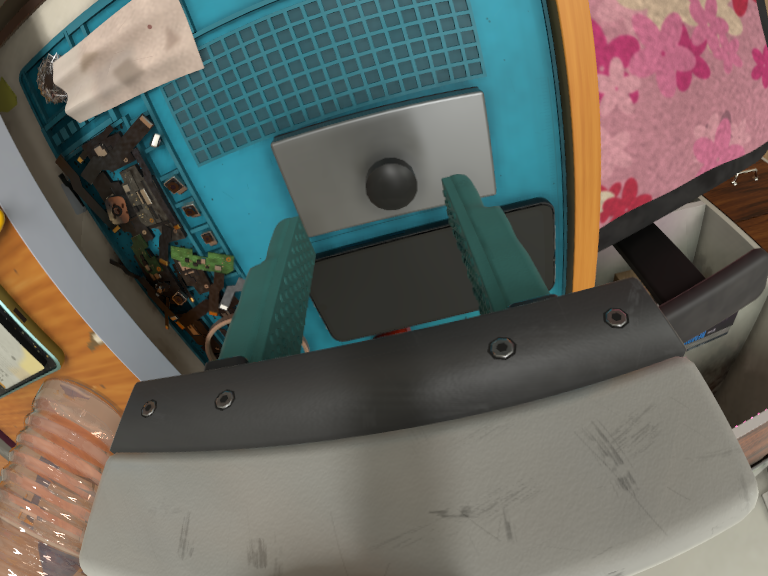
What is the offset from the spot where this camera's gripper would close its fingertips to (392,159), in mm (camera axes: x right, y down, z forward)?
(7, -31, 19)

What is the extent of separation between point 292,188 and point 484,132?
10.4cm

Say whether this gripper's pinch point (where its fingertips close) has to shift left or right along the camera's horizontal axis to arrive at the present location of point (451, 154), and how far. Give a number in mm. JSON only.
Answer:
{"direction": "right", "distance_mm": 38}

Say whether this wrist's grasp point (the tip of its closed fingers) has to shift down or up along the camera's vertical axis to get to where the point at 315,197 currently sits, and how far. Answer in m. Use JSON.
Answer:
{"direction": "up", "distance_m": 0.020}

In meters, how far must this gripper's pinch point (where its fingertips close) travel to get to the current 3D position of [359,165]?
0.054

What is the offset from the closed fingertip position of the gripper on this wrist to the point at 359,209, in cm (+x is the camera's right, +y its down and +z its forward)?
(-1.0, -1.5, 5.7)

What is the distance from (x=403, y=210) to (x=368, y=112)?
0.187 feet

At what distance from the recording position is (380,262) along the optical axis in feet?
0.774

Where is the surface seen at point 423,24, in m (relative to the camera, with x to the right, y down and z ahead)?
(0.019, -0.127, 0.156)

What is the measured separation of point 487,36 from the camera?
0.159 metres

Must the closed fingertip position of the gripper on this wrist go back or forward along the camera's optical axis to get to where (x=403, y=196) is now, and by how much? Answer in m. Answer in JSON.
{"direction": "forward", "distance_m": 0.022}

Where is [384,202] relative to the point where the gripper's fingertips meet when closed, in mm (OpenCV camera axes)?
(4, -11, 24)

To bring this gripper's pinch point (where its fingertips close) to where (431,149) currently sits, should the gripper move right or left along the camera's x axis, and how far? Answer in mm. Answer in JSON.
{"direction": "right", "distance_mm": 27}

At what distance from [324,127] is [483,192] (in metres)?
0.091

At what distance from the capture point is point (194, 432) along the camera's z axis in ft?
0.203

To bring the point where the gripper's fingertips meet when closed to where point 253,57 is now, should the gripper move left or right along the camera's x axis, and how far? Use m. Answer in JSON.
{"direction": "left", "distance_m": 0.061}

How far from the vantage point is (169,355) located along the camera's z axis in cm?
30.2

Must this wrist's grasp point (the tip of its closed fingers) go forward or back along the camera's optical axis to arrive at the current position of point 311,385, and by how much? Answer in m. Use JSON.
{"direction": "back", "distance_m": 0.086}

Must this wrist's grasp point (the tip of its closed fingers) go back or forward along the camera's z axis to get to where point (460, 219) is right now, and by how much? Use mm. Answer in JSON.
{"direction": "back", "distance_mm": 35}

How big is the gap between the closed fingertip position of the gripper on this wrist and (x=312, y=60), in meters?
0.091
